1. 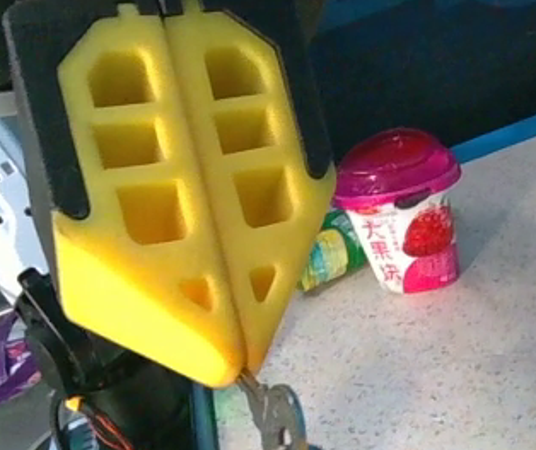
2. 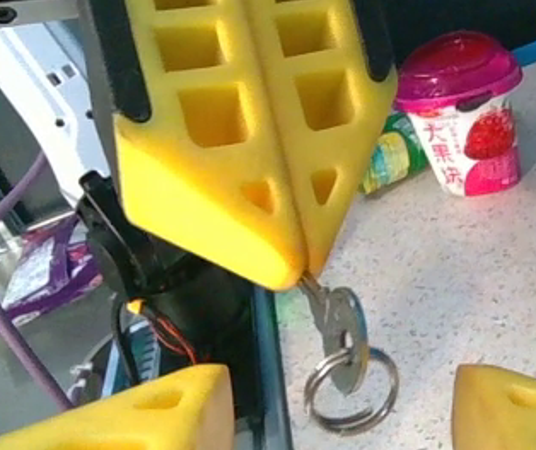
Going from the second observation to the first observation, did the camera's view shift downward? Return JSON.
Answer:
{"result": "no"}
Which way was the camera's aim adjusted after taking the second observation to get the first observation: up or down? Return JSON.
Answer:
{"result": "up"}
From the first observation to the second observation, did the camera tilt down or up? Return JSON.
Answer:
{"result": "down"}
